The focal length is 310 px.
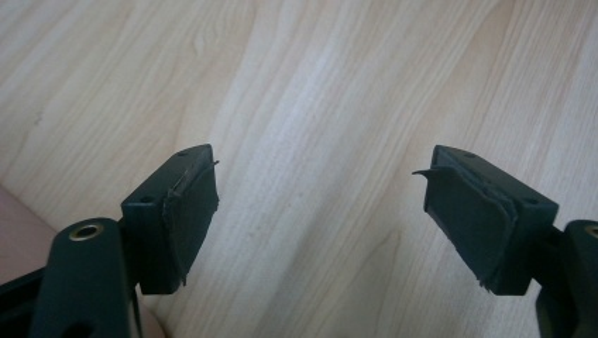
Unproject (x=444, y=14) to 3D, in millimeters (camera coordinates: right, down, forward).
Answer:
(81, -86, 168)

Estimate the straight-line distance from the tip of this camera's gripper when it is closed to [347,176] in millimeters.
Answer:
38

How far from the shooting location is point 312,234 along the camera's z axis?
5.54 inches

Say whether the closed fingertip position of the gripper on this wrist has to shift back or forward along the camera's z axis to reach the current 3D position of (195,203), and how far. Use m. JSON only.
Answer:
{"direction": "back", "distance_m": 0.023}

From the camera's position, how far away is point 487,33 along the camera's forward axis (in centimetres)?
15.9

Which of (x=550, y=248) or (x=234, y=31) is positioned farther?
(x=234, y=31)

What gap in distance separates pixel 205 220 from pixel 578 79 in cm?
17.5

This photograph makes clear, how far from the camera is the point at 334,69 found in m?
0.169

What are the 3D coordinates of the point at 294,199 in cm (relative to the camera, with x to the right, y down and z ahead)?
(-0.2, 1.4, 14.8)

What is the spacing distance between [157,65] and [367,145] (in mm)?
146

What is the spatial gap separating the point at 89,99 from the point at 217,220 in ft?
0.425

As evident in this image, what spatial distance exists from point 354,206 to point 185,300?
0.090 metres

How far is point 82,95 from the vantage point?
0.202 m

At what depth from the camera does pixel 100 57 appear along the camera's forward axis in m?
0.212

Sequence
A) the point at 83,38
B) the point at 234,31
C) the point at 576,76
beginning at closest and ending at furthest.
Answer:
1. the point at 576,76
2. the point at 234,31
3. the point at 83,38

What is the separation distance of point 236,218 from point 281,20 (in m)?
0.126

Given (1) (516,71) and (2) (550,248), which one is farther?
(1) (516,71)

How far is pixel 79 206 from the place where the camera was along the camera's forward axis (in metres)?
0.171

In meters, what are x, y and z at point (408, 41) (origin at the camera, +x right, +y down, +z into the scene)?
(0.059, -0.070, 0.166)

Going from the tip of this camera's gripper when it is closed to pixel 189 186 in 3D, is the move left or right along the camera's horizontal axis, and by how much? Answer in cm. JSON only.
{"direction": "left", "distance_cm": 4.0}

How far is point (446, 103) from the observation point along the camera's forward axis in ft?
0.491

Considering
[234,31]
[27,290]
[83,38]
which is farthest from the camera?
[83,38]

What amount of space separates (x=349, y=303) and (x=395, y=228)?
0.123ft

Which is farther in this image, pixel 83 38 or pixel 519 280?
pixel 83 38

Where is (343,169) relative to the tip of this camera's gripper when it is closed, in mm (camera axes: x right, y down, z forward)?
(11, -2, 37)

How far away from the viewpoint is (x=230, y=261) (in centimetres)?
14.4

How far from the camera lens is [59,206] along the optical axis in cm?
17.3
